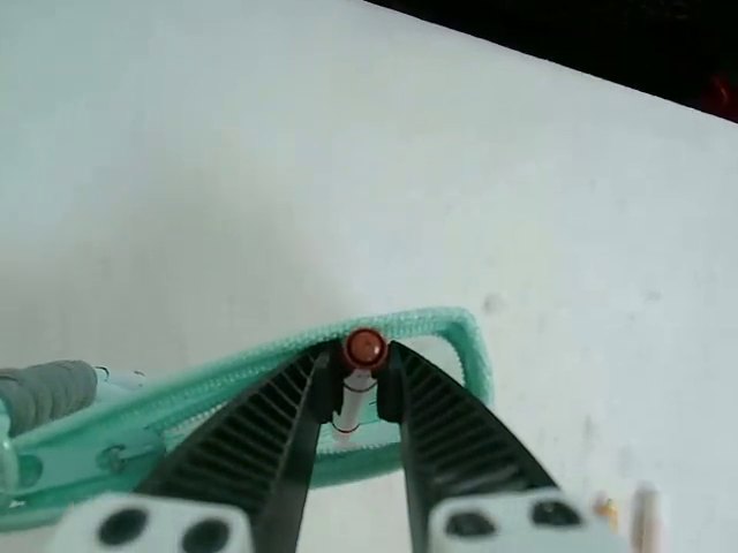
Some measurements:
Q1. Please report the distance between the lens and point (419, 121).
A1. The camera is 0.360 m from point (419, 121).

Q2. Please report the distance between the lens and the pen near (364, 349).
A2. The camera is 0.129 m from the pen near (364, 349).

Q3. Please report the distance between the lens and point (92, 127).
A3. The camera is 0.351 m from point (92, 127).

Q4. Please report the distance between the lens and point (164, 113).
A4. The camera is 0.355 m from point (164, 113).

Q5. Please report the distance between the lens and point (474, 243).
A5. The camera is 0.341 m from point (474, 243).

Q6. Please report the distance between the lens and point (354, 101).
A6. The camera is 0.361 m from point (354, 101).

